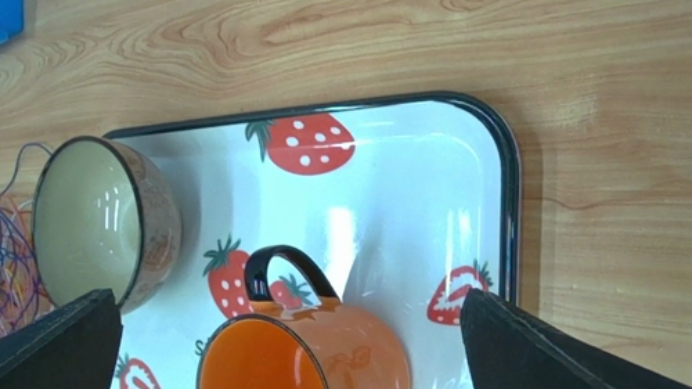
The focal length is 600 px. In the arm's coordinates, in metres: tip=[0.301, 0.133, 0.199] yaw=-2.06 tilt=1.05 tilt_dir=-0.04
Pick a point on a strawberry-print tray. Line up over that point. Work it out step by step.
Strawberry-print tray: pixel (374, 183)
Where the gripper would land: (510, 269)
Gap right in the image ≈ -0.080 m
Gap up in the image ≈ 0.047 m
Image right, in the arm's axes = (cos(yaw), sin(yaw)) = (cos(-2.06), sin(-2.06)) = (-0.470, -0.883)
Image up, in the arm's axes = (-sin(yaw), cos(yaw)) = (0.883, -0.470)
Move = gap right × image right + gap up × image up = -0.080 × (-0.470, -0.883) + 0.047 × (0.883, -0.470) = (0.079, 0.049) m
Goal = tip + move = (0.301, 0.133) + (0.079, 0.049) = (0.380, 0.182) m
Length of the move = √(0.079² + 0.049²) = 0.093 m
Lined up already (within 0.02 m)? 0.093 ≥ 0.02, so no
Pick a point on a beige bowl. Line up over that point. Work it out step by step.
Beige bowl: pixel (104, 205)
Where the gripper would land: (510, 269)
Gap right in the image ≈ -0.302 m
Gap up in the image ≈ 0.041 m
Image right, in the arm's axes = (cos(yaw), sin(yaw)) = (cos(-2.06), sin(-2.06)) = (-0.470, -0.883)
Image up, in the arm's axes = (-sin(yaw), cos(yaw)) = (0.883, -0.470)
Move = gap right × image right + gap up × image up = -0.302 × (-0.470, -0.883) + 0.041 × (0.883, -0.470) = (0.178, 0.247) m
Goal = tip + move = (0.301, 0.133) + (0.178, 0.247) = (0.479, 0.380) m
Length of the move = √(0.178² + 0.247²) = 0.304 m
Lined up already (within 0.02 m)? 0.304 ≥ 0.02, so no
